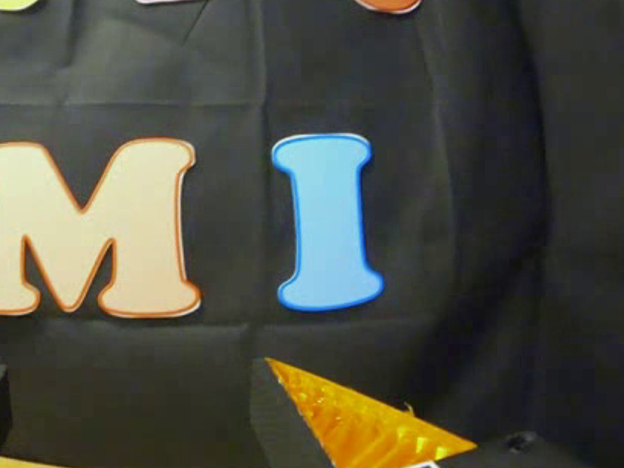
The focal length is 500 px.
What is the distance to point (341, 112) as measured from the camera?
2.718 feet

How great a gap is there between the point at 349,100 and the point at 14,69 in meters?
0.601

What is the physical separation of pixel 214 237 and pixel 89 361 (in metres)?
0.306

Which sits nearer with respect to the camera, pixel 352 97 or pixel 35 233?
pixel 35 233

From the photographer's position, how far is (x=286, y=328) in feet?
2.579

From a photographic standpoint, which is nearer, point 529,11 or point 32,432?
point 32,432

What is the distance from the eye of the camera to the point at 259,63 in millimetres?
816

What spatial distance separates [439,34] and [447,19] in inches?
1.67

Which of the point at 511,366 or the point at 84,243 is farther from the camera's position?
the point at 511,366

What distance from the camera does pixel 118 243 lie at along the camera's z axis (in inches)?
29.43

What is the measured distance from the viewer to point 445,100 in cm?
85.0

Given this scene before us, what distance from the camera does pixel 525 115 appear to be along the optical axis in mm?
866

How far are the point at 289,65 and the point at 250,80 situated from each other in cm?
7.7

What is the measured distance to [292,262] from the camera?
794 mm

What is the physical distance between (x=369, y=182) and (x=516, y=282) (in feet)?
1.134

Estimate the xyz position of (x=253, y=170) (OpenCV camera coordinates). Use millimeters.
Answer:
(-92, -115, 794)

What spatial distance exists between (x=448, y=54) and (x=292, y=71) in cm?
30.1

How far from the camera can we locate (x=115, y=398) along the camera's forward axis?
2.438ft

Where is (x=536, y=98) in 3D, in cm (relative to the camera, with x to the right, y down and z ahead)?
(45.2, -26.2, 87.5)

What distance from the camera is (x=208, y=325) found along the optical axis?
2.518ft

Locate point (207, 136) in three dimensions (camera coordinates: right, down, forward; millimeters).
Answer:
(-165, -179, 790)
